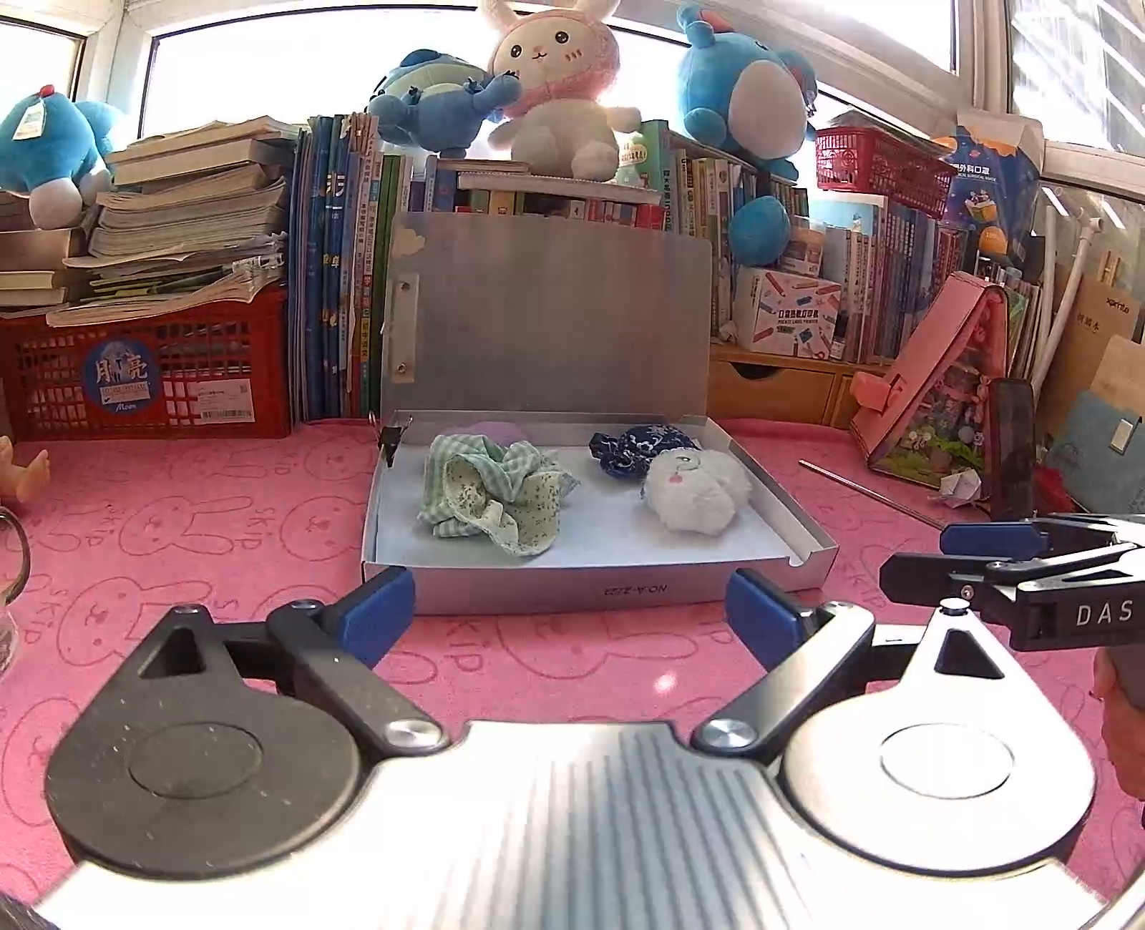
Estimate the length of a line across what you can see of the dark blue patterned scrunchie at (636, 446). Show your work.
True size ≈ 8.8 cm
Opposite edges: (596, 459), (694, 443)
Apparent size = √((694 − 596)² + (459 − 443)²) = 99 px
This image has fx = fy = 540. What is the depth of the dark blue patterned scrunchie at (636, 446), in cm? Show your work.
Depth = focal length × true size ÷ apparent size = 540 × 8.8 ÷ 99 = 48.0 cm
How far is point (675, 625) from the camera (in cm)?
29.5
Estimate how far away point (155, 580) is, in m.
0.252
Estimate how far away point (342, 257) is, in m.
0.427
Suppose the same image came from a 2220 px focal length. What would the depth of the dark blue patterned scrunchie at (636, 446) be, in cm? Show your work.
Depth = focal length × true size ÷ apparent size = 2220 × 8.8 ÷ 99 = 197.3 cm
